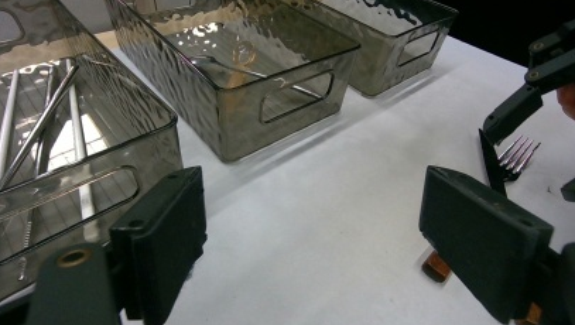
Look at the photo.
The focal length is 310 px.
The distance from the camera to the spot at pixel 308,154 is 28.7 centimeters.
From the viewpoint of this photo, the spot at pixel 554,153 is 32.8 centimeters away.
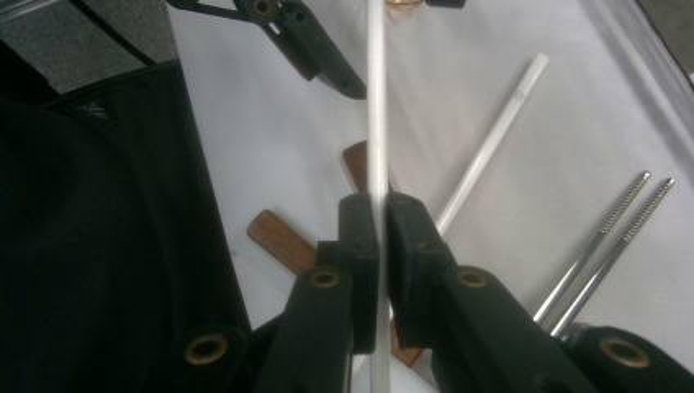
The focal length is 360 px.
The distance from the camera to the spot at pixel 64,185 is 22.5 centimeters.
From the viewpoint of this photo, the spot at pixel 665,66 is 18.4 centimeters away.
